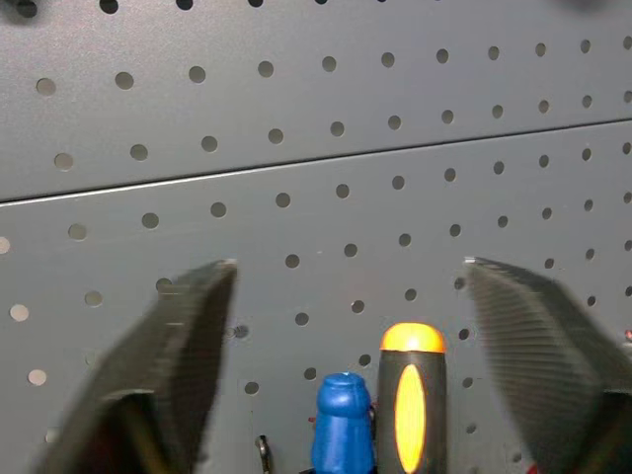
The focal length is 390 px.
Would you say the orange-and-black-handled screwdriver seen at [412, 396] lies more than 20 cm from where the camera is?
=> No.
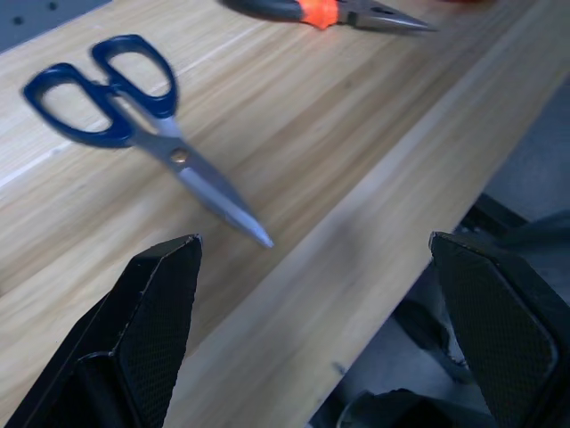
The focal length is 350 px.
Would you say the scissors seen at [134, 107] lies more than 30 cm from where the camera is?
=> No.
